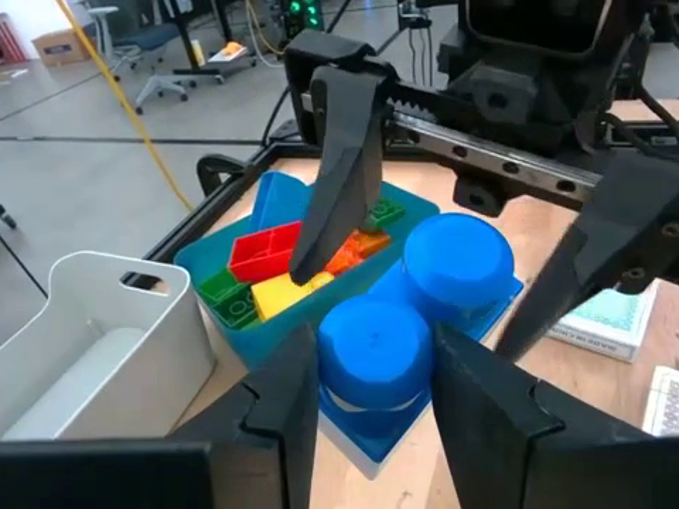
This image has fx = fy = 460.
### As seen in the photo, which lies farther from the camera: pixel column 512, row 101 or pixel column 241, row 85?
pixel column 241, row 85

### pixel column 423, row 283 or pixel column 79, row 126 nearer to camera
pixel column 423, row 283

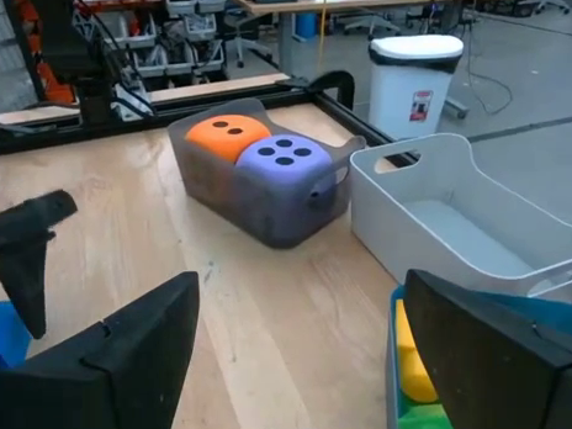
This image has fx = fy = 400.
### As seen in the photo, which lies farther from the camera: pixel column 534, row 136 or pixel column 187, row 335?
pixel column 534, row 136

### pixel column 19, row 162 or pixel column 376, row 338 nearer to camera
pixel column 376, row 338

